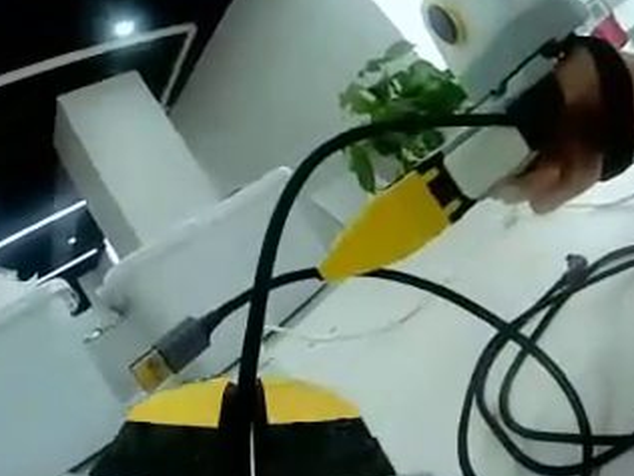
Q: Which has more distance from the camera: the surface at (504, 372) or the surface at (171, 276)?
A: the surface at (171, 276)
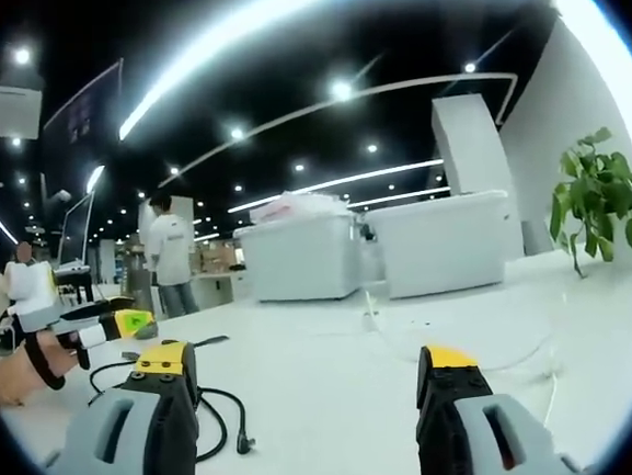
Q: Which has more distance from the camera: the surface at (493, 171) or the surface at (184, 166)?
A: the surface at (184, 166)
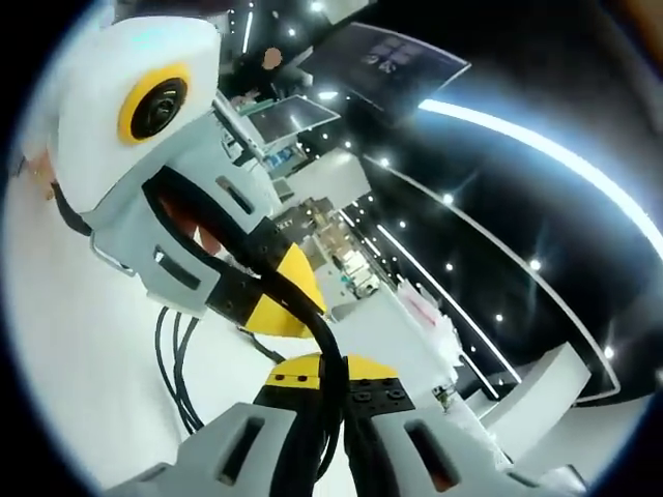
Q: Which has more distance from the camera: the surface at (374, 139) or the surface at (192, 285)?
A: the surface at (374, 139)
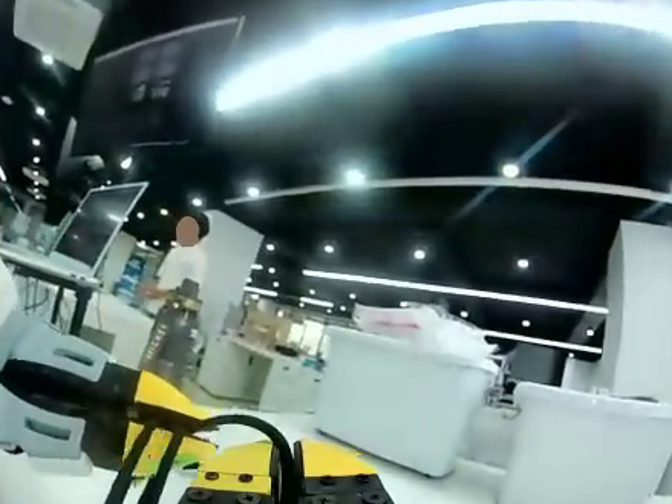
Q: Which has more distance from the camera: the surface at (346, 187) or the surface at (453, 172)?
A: the surface at (346, 187)
